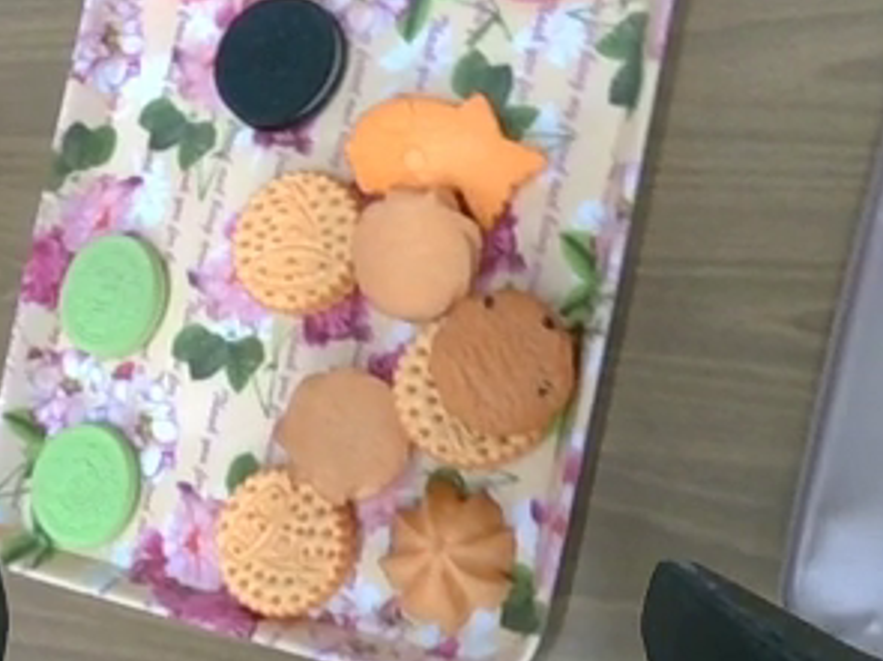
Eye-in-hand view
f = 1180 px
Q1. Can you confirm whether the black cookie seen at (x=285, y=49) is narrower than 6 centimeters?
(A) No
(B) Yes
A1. B

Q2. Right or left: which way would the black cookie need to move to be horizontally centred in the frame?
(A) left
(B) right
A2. B

